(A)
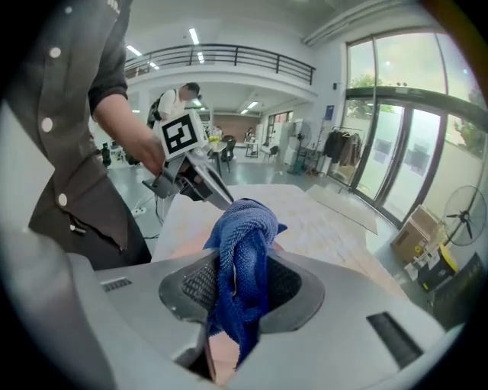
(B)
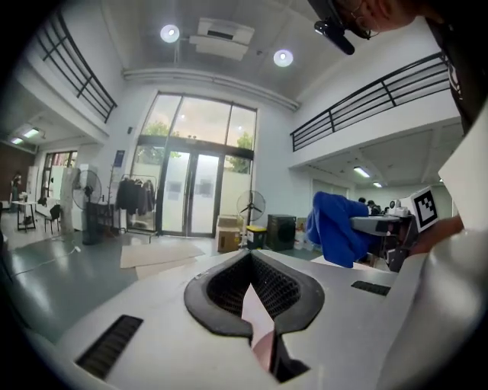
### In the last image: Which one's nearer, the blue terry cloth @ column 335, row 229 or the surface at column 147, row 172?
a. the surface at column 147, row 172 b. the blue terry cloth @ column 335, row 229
b. the blue terry cloth @ column 335, row 229

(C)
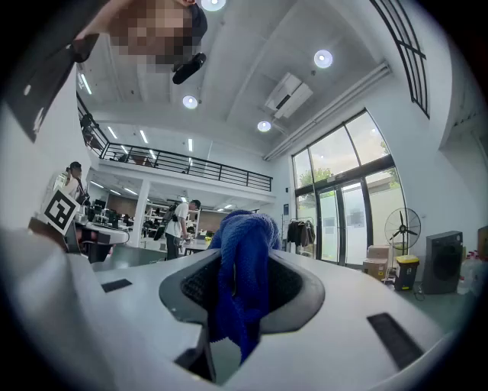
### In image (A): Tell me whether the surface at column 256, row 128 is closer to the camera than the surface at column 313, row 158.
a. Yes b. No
b. No

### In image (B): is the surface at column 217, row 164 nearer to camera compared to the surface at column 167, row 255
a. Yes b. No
b. No

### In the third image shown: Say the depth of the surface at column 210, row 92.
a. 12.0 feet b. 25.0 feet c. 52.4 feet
a. 12.0 feet

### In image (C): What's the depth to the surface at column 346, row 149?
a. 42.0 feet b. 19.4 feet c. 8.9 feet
c. 8.9 feet

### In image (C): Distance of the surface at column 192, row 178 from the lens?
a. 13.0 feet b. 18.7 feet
a. 13.0 feet

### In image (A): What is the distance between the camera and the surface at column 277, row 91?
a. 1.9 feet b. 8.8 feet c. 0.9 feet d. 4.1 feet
b. 8.8 feet

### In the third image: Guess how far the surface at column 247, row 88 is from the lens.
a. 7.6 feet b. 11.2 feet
b. 11.2 feet

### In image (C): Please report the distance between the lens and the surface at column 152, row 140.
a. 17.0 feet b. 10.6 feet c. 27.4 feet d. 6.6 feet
a. 17.0 feet

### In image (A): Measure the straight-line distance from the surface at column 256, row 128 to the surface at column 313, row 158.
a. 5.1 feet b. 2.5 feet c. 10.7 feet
c. 10.7 feet

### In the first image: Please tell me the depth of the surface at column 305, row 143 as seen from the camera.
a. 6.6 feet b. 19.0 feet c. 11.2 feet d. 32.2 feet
c. 11.2 feet

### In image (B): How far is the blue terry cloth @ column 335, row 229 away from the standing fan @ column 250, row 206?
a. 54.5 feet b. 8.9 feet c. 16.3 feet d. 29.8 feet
b. 8.9 feet

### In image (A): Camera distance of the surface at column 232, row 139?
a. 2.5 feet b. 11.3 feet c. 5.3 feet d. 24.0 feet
b. 11.3 feet

